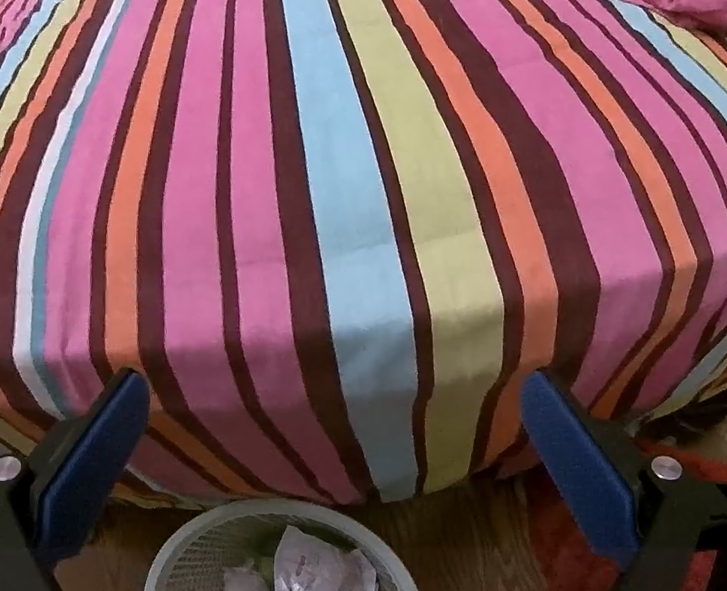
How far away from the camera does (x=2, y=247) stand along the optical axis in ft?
0.626

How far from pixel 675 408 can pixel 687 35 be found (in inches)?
13.51

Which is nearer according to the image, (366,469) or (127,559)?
(366,469)

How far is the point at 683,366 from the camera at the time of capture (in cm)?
25.5

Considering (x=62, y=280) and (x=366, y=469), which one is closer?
(x=62, y=280)

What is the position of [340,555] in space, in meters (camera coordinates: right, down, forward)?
(-0.022, 0.299, 0.465)

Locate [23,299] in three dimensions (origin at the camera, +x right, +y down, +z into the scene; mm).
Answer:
(-166, 7, 181)

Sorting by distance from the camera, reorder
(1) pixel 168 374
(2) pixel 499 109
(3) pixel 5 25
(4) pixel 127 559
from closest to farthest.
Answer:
(1) pixel 168 374, (2) pixel 499 109, (3) pixel 5 25, (4) pixel 127 559

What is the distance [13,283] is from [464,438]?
0.265m

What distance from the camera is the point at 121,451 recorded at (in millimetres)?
92

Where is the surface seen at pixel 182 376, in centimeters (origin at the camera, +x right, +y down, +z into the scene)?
(-7.5, 3.5, 18.1)

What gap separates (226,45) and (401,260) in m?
0.190

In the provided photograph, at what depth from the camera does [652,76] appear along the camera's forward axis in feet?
0.752

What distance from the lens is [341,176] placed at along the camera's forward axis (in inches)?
7.83

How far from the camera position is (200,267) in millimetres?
185

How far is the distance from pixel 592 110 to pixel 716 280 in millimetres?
115

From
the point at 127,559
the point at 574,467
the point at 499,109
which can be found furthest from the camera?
the point at 127,559

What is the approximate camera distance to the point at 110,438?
8.7 centimetres

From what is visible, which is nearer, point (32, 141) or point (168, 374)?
point (168, 374)

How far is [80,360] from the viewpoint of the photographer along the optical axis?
6.89 inches

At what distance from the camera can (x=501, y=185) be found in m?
0.195

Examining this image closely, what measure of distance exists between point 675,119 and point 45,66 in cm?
45.3

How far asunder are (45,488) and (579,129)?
253mm
